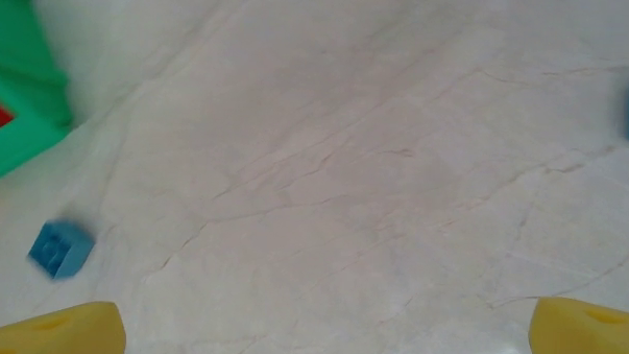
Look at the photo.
If this image were spun half a turn, would the gripper appear right of the blue brick located at 62,249? -> no
Scanning the camera image from right to left, does the blue brick located at 62,249 show up later than the gripper? -> yes
